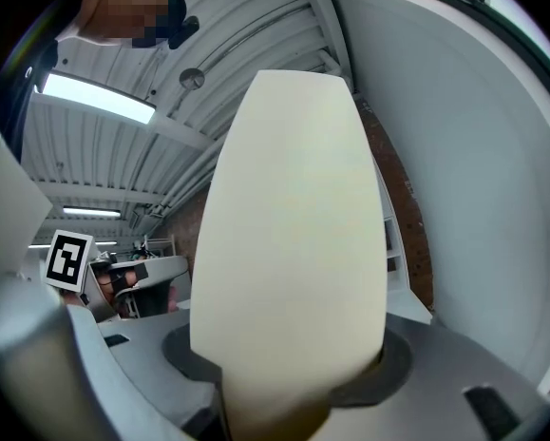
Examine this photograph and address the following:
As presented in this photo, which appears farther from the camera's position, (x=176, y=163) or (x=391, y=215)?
(x=176, y=163)

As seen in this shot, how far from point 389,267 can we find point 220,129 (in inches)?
100.99

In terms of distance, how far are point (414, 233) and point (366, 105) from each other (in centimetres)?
141.5

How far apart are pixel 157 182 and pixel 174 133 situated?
1548mm

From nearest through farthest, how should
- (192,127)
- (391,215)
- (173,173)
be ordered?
(391,215), (192,127), (173,173)

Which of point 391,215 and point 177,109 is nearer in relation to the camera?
point 391,215

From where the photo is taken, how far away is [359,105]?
1189 millimetres

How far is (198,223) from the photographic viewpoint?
240.3cm

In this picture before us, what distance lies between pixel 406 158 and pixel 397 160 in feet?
0.379

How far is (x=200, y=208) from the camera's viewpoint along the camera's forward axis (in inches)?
94.11

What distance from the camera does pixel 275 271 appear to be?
53mm

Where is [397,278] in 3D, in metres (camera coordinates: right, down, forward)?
(0.933, 0.448, 0.829)

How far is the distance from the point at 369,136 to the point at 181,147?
248.8 centimetres

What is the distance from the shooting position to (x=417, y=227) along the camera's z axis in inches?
35.43

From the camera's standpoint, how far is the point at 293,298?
0.049 meters

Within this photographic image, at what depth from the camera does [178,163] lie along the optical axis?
2.169 meters

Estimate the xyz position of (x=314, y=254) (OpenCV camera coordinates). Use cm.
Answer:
(1.5, 1.3, 5.3)

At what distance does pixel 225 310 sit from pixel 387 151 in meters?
1.633

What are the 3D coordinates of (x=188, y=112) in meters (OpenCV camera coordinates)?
(-1.043, -1.277, 1.352)

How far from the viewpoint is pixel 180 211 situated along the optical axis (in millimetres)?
2835

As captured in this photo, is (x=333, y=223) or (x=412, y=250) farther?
(x=412, y=250)

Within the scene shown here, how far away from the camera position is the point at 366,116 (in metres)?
1.158

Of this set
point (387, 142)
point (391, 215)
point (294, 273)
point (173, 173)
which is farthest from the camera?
point (173, 173)
